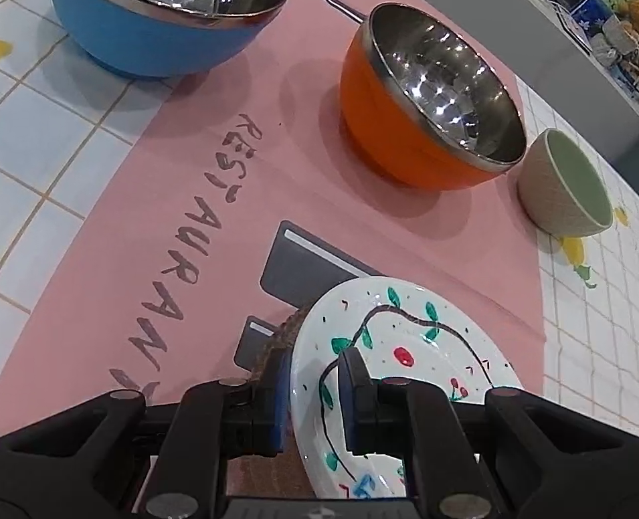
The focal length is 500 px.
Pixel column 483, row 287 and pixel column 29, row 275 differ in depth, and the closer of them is pixel column 29, row 275.
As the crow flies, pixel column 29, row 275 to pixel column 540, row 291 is 13.3 in.
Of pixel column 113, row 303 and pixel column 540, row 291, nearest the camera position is pixel column 113, row 303.
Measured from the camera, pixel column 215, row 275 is 8.6 in away.
